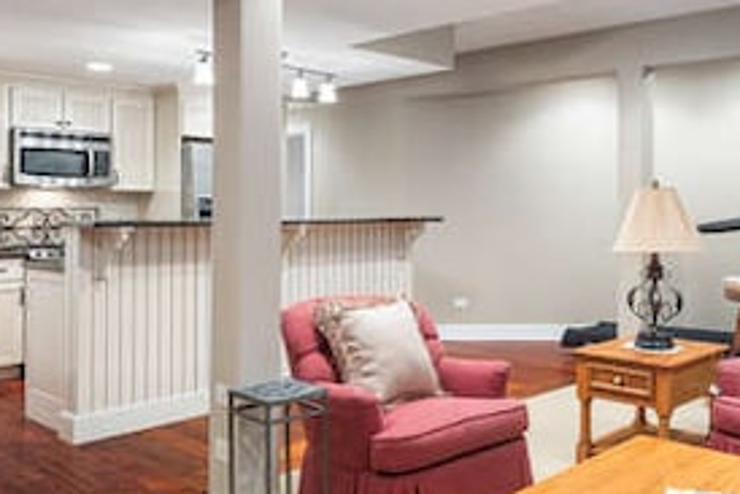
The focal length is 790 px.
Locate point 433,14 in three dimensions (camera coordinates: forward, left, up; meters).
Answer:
(4.29, -0.36, 1.28)

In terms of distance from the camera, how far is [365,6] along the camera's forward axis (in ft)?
13.5

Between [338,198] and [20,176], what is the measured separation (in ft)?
10.1

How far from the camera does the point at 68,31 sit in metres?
4.77

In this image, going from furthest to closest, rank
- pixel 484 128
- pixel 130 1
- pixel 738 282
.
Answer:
pixel 484 128
pixel 738 282
pixel 130 1

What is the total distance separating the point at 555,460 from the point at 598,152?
150 inches

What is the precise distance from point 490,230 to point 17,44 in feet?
13.8

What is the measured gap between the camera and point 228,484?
2.95m

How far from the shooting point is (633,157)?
5897 mm

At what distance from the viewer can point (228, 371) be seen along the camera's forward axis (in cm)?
295

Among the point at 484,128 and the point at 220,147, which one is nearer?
the point at 220,147

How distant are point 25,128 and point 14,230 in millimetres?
838

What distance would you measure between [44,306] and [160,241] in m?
0.77

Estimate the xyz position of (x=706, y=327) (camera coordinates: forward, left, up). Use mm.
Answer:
(6314, -2802, -670)

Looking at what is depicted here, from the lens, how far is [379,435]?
8.97ft

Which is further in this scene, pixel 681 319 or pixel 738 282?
pixel 681 319

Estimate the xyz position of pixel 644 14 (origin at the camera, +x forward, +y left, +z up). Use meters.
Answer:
(5.62, -2.04, 1.72)

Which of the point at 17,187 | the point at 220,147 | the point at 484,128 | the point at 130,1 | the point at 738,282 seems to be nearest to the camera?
the point at 220,147

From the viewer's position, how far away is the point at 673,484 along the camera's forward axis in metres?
2.26

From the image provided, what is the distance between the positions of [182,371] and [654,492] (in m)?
3.15

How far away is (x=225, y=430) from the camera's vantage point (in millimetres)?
2952

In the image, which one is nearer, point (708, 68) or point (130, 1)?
point (130, 1)

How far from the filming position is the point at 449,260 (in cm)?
758
